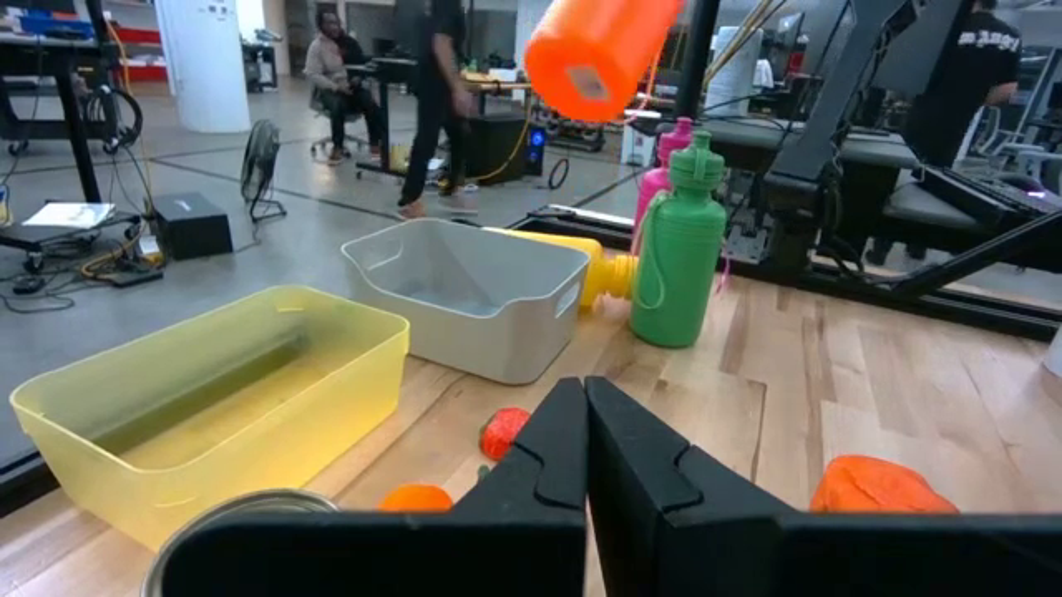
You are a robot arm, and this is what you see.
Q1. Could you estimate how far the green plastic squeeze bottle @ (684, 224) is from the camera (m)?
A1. 0.465 meters

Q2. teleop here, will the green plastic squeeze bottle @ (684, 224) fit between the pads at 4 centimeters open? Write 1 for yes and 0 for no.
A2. 0

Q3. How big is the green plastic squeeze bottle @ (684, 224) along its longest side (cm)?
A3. 19.7 centimeters

